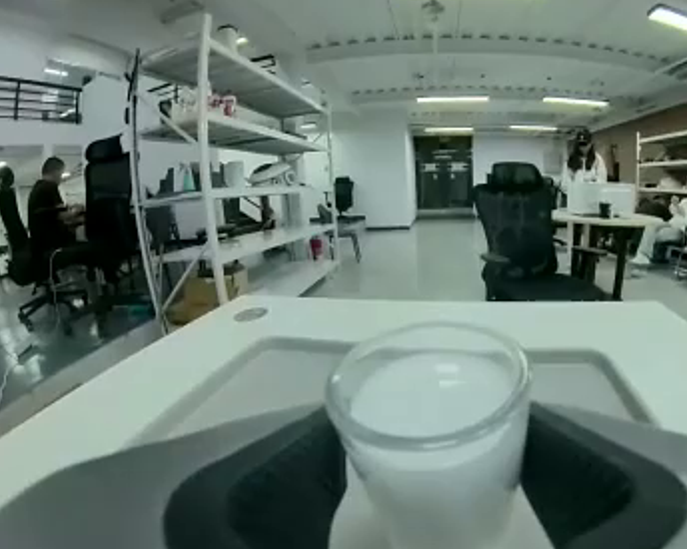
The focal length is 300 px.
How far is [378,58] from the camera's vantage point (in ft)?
10.370

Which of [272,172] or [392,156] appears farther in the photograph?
[392,156]

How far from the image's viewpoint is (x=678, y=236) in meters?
1.747

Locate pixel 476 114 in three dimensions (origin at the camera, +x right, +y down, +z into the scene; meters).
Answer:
(2.114, -2.760, 4.369)

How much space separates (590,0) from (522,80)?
2262 mm

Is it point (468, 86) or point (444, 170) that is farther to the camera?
point (444, 170)

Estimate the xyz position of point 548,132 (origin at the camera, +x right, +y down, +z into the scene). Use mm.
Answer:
(3281, -2436, 3925)

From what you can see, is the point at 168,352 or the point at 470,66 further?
the point at 470,66

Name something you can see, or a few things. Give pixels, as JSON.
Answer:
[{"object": "cup", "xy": [430, 432]}]

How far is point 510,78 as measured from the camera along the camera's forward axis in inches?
141.59

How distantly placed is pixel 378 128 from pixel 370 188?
3.757 feet

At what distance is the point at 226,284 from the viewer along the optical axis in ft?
5.494

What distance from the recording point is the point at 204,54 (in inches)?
53.03

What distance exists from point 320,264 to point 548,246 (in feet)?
8.012

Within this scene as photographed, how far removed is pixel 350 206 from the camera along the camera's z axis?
6043 mm

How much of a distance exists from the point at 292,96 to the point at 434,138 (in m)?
3.345

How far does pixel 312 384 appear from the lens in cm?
26.2

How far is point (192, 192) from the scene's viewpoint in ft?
5.219
